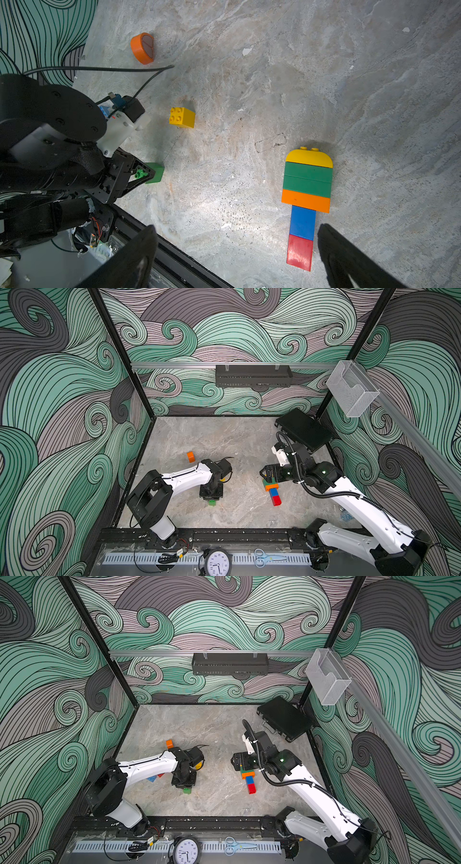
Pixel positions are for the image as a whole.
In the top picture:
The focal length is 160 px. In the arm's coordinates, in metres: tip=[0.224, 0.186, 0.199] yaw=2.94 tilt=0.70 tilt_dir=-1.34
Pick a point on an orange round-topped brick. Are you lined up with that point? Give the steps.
Orange round-topped brick: pixel (142, 48)
Going straight down, the gripper lands at: (273, 192)
Gap right in the picture ~ -0.292 m
Gap up in the picture ~ 0.299 m
Picture right, in the arm's axes = (cos(yaw), sin(yaw)) = (cos(2.94), sin(2.94)) = (-0.980, 0.200)
Picture up, in the arm's axes = (-sin(yaw), cos(yaw)) = (-0.200, -0.980)
Move = gap right * picture right + gap up * picture up = -0.292 * (-0.980, 0.200) + 0.299 * (-0.200, -0.980) = (0.226, -0.351) m
Target = tip + move = (0.224, 0.186) + (0.226, -0.351) = (0.450, -0.165) m
Length of the move = sqrt(0.226**2 + (-0.351)**2) = 0.417 m
Lined up (within 0.02 m)? 0.417 >= 0.02, so no
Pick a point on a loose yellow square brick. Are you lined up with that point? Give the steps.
Loose yellow square brick: pixel (182, 117)
Going straight down, the gripper lands at: (273, 192)
Gap right in the picture ~ -0.166 m
Gap up in the picture ~ 0.129 m
Picture right, in the arm's axes = (cos(yaw), sin(yaw)) = (cos(2.94), sin(2.94)) = (-0.980, 0.200)
Picture up, in the arm's axes = (-sin(yaw), cos(yaw)) = (-0.200, -0.980)
Move = gap right * picture right + gap up * picture up = -0.166 * (-0.980, 0.200) + 0.129 * (-0.200, -0.980) = (0.137, -0.160) m
Target = tip + move = (0.224, 0.186) + (0.137, -0.160) = (0.361, 0.026) m
Length of the move = sqrt(0.137**2 + (-0.160)**2) = 0.211 m
Lined up (within 0.02 m)? 0.211 >= 0.02, so no
